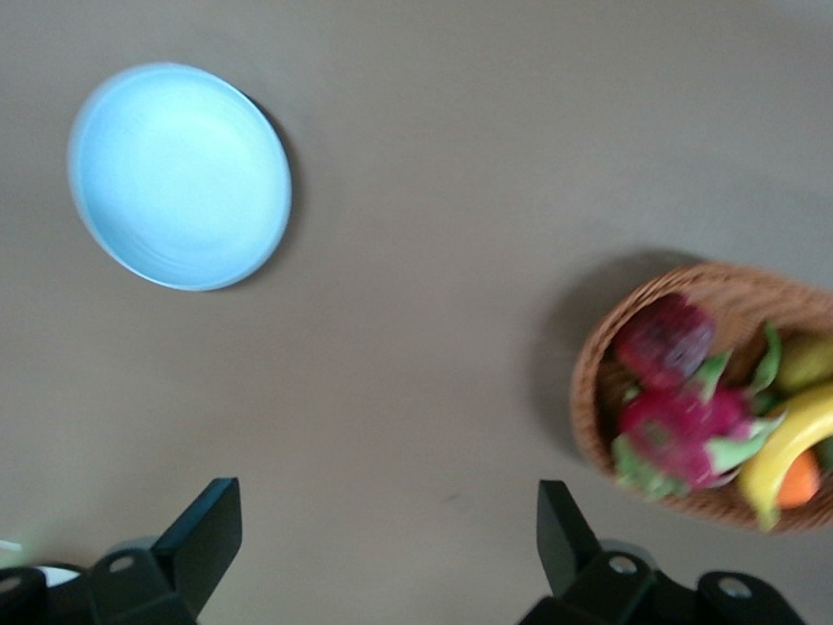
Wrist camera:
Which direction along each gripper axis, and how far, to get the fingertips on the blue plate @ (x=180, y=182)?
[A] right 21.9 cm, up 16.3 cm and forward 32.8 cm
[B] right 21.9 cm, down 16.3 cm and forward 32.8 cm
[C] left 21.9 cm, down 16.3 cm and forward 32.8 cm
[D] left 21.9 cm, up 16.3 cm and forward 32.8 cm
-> D
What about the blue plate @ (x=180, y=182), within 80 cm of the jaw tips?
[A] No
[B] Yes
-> B
